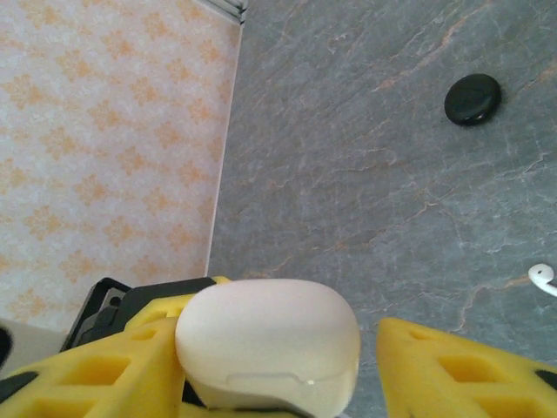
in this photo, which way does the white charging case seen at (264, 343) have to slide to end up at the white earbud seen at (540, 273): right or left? Right
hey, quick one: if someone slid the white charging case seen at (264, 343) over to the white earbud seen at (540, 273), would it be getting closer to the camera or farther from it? Farther
